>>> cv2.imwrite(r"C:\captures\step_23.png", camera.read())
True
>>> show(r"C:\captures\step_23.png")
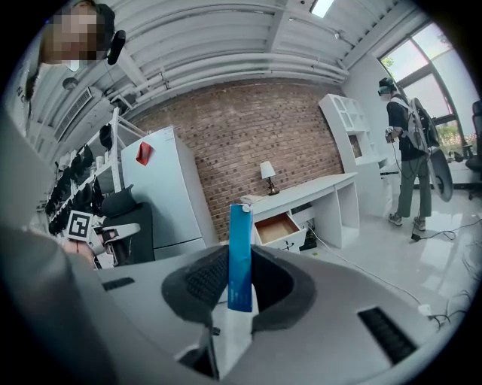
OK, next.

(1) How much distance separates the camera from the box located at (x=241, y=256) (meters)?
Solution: 0.10m.
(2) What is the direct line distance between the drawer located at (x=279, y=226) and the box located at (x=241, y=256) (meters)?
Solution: 0.89m.
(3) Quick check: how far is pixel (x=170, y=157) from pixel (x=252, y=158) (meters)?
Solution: 0.92m.
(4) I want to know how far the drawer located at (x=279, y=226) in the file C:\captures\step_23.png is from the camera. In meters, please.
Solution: 0.89m.
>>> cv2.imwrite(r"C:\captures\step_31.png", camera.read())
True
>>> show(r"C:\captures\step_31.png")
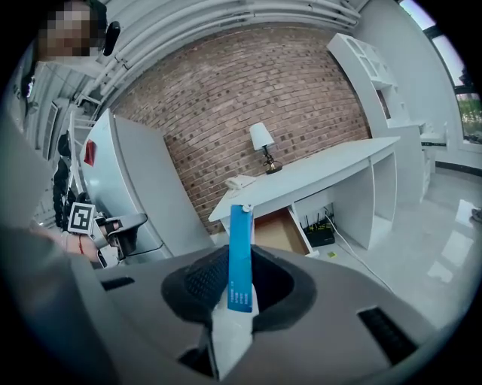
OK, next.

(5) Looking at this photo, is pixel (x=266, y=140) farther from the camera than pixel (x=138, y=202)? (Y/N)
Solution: Y.
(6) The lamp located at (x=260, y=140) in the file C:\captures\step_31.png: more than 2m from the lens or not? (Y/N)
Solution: N.
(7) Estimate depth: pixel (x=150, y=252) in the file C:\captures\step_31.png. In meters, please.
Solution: 0.47m.
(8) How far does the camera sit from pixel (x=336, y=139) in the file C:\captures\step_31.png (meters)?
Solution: 0.86m.
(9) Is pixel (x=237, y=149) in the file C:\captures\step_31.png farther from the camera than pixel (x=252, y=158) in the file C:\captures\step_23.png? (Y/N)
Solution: N.
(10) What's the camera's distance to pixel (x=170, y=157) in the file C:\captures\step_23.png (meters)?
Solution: 0.69m.
